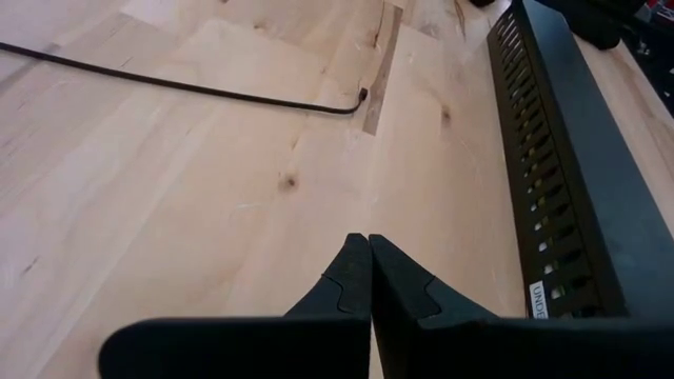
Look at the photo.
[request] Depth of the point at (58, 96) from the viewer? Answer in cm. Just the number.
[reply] 15.8
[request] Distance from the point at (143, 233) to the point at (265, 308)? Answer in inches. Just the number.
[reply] 2.3
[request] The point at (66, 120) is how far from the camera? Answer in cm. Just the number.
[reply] 15.3
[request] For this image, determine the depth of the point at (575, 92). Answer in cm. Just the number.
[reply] 23.2
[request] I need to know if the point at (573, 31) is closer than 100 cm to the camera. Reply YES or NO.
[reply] YES
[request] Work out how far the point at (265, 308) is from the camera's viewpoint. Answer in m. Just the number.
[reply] 0.137
